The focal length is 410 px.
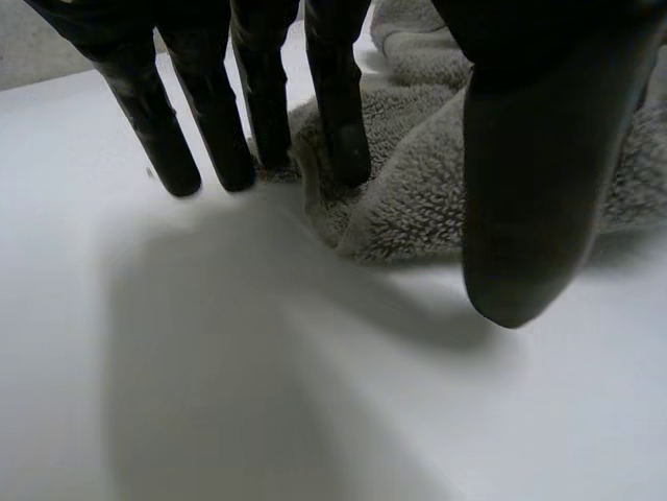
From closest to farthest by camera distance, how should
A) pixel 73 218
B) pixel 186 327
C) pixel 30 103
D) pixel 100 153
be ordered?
pixel 186 327 < pixel 73 218 < pixel 100 153 < pixel 30 103

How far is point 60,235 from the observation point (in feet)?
0.837

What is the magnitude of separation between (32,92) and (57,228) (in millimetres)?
328

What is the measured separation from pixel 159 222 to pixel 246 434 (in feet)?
0.504

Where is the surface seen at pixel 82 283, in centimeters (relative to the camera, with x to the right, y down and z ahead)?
(-13.9, 1.6, 22.4)

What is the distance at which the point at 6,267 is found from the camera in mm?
235

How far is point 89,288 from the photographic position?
22.1cm

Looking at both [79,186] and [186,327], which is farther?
[79,186]

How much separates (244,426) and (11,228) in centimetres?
21.9

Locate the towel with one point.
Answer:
(417, 188)

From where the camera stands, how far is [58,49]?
0.506m

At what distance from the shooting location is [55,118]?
0.405 m

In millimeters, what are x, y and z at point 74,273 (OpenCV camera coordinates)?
(-147, 11, 229)

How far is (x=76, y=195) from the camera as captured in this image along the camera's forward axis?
0.289m

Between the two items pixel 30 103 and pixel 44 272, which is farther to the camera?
pixel 30 103

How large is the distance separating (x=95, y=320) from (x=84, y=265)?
0.046 m

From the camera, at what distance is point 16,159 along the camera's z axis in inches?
13.36

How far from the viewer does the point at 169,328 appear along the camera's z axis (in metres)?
0.199
